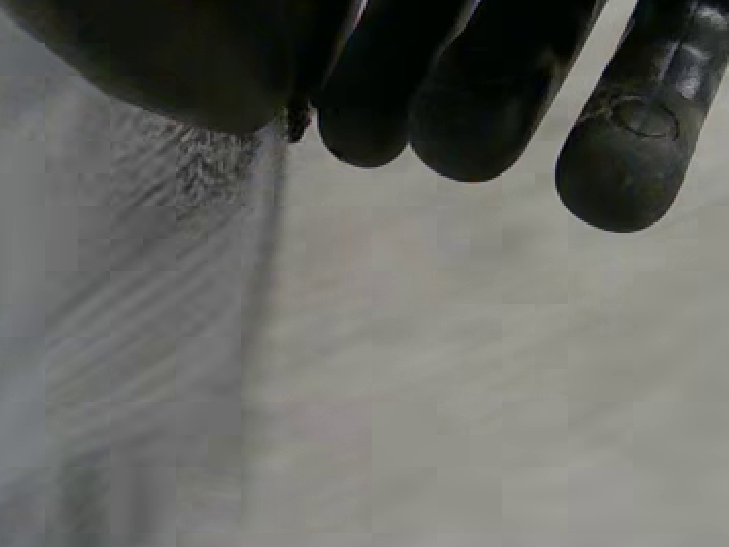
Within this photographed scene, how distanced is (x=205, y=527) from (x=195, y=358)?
4.64 inches

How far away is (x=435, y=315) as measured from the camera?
0.547 metres

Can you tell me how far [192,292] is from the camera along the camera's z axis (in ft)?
1.927

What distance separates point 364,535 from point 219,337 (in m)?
0.169

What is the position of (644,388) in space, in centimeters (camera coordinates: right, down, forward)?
(17.7, 7.3, 51.3)

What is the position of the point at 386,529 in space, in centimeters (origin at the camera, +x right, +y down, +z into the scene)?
(1.5, 16.9, 54.1)

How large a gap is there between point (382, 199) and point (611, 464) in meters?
0.230

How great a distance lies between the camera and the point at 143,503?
582mm

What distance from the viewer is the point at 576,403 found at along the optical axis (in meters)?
0.522

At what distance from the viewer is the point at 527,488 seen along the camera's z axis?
52.4 cm

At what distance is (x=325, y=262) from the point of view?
1.863 feet

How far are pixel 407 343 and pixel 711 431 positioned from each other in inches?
7.83

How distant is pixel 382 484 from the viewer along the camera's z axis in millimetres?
545

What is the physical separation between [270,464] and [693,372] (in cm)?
28.6

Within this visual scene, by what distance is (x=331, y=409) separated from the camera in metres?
0.557

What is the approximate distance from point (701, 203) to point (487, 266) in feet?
0.470

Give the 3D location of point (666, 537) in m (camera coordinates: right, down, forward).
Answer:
(0.187, 0.163, 0.503)

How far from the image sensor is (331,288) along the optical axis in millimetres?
565
